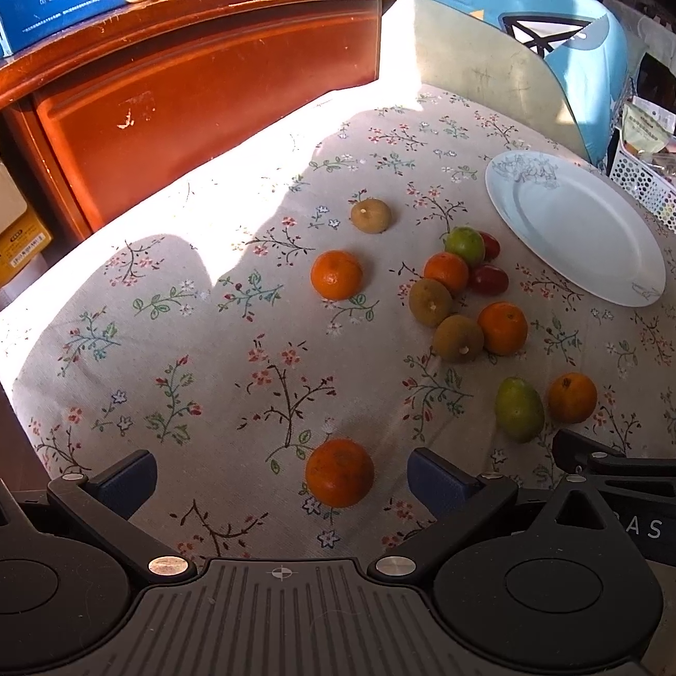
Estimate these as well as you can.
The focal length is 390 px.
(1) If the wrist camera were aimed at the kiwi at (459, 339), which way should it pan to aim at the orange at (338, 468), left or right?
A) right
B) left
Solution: B
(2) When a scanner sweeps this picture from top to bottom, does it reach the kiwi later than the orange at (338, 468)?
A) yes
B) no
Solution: B
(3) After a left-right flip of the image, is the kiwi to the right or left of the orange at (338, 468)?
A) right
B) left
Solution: B
